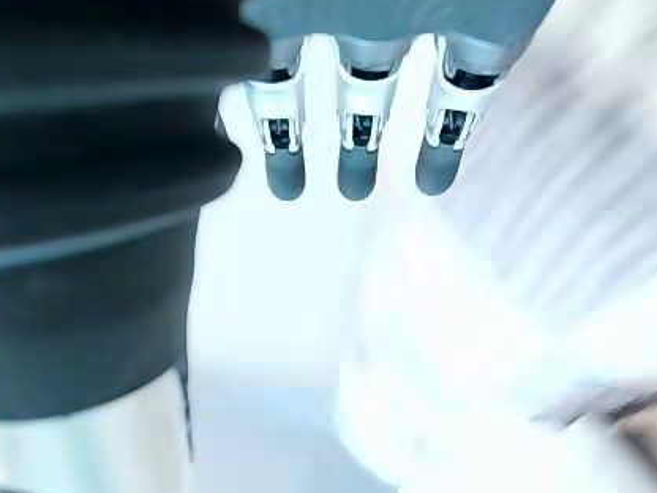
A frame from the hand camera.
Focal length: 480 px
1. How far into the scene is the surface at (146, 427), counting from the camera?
0.070 metres.
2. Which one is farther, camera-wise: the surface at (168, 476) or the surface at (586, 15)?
The surface at (586, 15).
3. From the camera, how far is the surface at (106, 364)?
0.063 metres.
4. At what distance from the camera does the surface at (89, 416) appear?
0.065 metres.
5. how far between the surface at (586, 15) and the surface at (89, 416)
0.248 metres.
